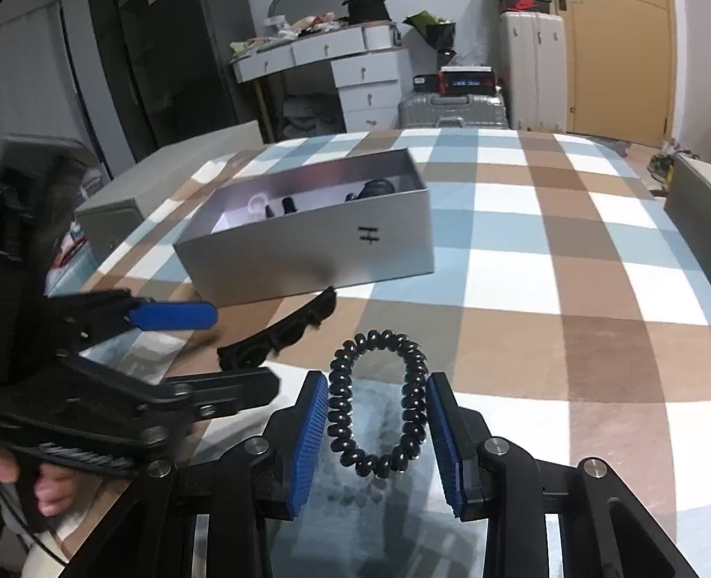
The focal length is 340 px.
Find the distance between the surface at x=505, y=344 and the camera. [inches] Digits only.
7.0
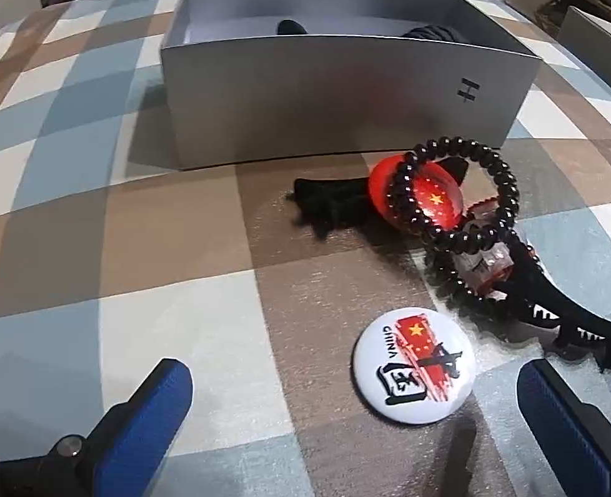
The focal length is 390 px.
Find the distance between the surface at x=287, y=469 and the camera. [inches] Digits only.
4.1
